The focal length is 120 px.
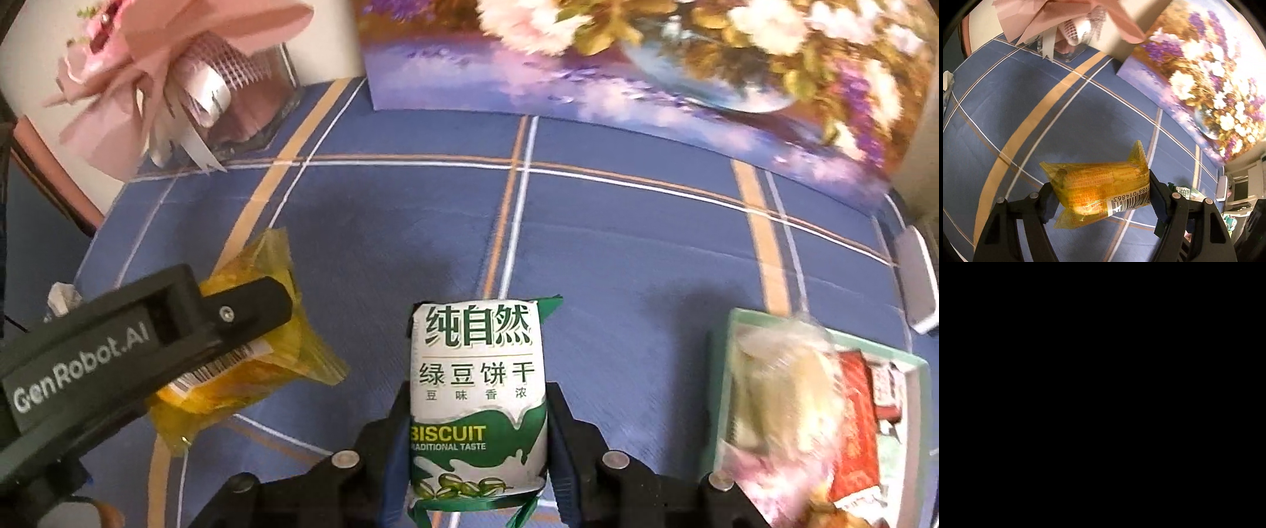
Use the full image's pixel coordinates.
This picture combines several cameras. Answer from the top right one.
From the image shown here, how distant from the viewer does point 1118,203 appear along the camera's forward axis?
8.5cm

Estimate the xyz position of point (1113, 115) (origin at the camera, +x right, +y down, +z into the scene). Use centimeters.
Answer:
(1.9, -4.8, 25.1)

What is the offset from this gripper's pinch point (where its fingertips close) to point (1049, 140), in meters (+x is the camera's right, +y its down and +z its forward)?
(-0.088, -0.031, 0.056)

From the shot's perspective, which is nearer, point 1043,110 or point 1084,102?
point 1043,110

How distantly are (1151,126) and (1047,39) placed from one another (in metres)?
0.301

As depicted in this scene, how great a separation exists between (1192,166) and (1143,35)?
0.368m

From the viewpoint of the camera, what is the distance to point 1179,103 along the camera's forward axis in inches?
11.38

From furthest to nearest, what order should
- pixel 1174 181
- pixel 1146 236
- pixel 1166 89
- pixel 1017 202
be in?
pixel 1166 89, pixel 1174 181, pixel 1146 236, pixel 1017 202

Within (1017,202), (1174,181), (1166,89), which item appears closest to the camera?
(1017,202)

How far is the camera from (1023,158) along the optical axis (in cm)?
16.1

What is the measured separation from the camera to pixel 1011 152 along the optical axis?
155 mm

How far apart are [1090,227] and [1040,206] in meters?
0.139

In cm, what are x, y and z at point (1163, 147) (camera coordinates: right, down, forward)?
(14.3, 2.3, 27.5)

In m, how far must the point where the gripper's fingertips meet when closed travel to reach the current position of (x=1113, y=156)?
0.092

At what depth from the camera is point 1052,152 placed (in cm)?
18.2

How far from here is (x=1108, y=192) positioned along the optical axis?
0.084 metres

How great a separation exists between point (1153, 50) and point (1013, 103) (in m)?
0.317

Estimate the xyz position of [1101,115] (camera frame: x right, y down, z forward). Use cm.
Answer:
(-0.5, -4.5, 23.9)

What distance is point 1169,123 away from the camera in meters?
0.319

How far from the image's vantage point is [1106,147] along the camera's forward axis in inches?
8.67

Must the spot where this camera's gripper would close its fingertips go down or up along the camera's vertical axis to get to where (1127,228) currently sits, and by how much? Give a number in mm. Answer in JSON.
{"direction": "down", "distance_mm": 132}

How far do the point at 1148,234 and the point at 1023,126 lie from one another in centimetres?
31.6

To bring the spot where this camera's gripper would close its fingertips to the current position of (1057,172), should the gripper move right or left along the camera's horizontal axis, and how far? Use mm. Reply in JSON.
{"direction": "left", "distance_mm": 36}

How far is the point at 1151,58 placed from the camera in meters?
0.233

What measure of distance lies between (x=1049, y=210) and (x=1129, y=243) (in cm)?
19.9

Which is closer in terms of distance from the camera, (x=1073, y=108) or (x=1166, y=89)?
(x=1073, y=108)

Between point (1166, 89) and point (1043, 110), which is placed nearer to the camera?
point (1043, 110)
